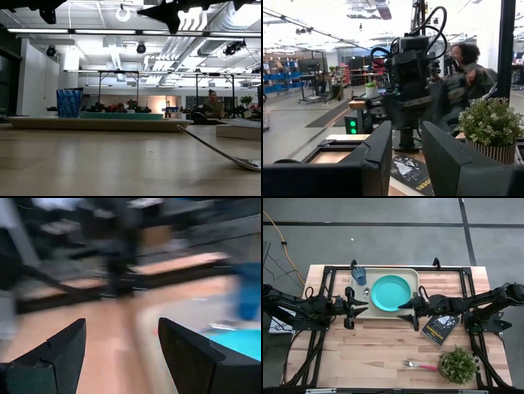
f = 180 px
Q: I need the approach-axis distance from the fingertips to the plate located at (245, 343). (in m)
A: roughly 0.190m
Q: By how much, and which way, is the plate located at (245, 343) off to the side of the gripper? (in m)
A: 0.252m right
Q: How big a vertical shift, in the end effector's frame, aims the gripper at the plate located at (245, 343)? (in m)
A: 0.153m down
